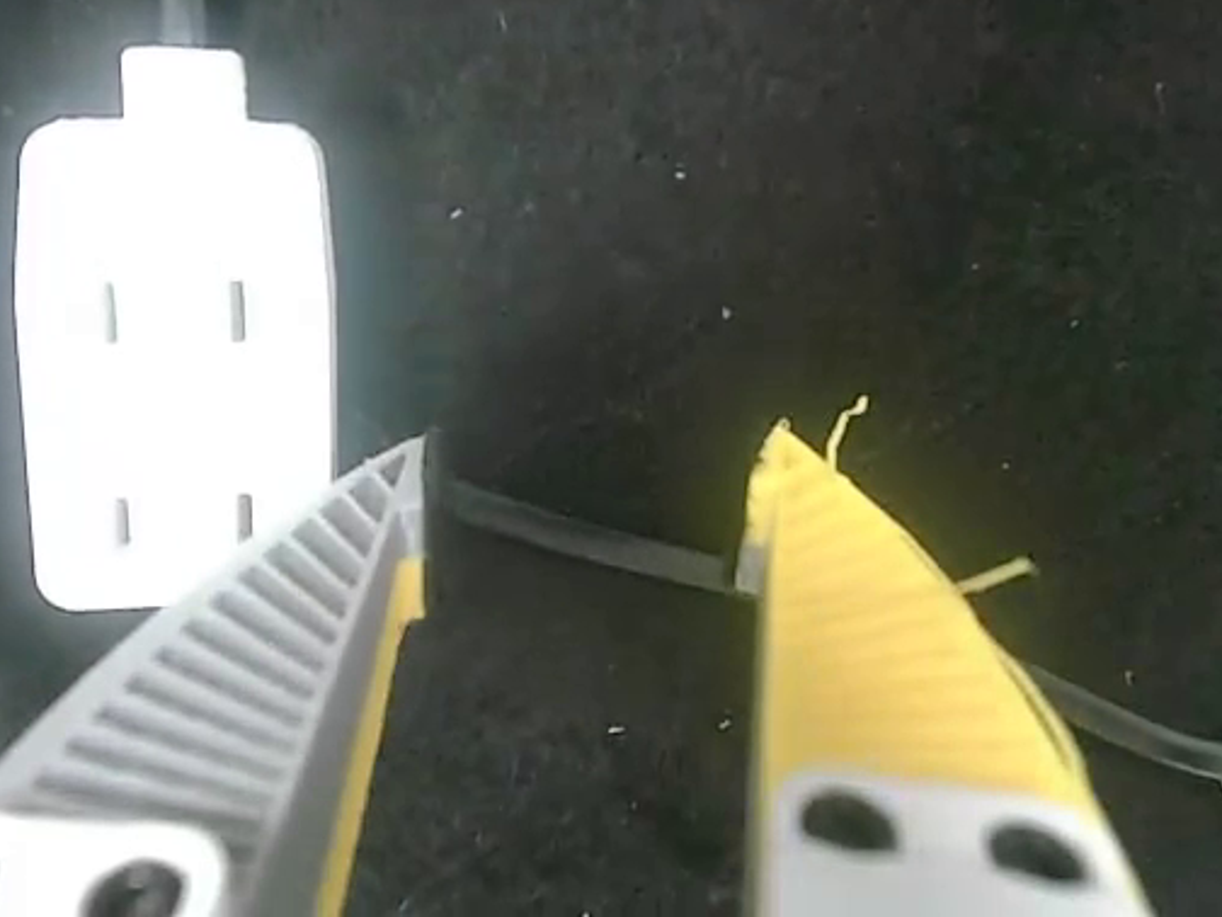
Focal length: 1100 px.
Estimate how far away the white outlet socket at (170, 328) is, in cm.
11.5
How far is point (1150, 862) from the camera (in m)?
0.164
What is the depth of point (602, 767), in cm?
15.0
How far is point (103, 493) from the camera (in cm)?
12.1
